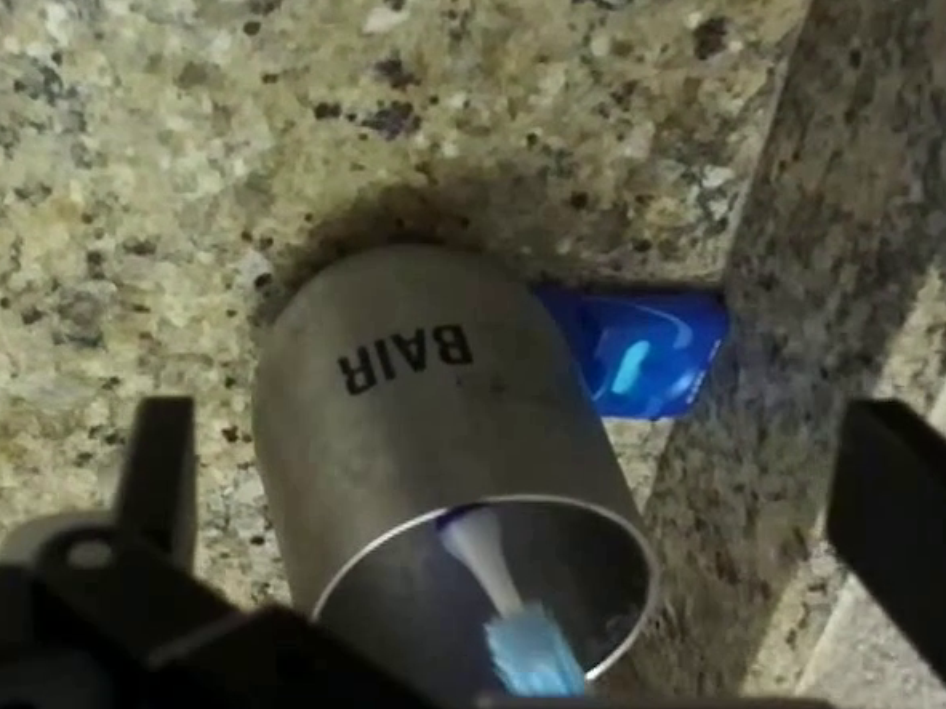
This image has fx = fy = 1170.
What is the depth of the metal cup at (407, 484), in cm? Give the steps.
True span ≈ 7.9 cm
Edges: (272, 522), (602, 430)
Span in the image = √((602 − 272)² + (522 − 430)²) = 343 px
Distance = focal length × true span ÷ span in the image = 1170 × 7.9 ÷ 343 = 26.9 cm
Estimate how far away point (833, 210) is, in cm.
28.6
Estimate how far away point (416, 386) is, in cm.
25.8
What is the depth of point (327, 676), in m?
0.090
